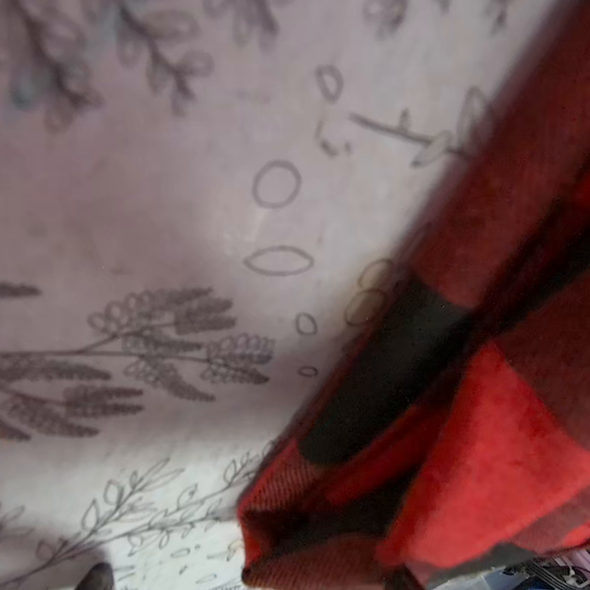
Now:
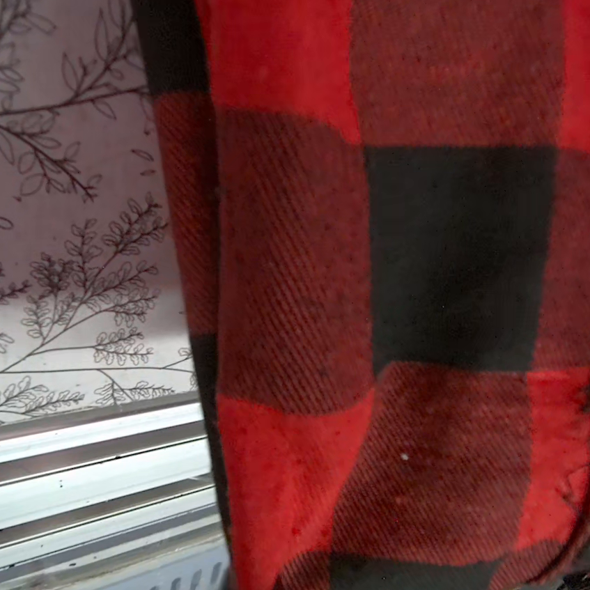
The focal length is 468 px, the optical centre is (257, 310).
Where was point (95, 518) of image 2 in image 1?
out of view
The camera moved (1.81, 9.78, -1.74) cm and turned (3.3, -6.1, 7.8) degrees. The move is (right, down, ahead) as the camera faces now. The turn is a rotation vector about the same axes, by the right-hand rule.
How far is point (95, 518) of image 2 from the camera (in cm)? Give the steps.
In image 1: out of view, so can't triangulate
Depth by eye ≈ 17.7 cm
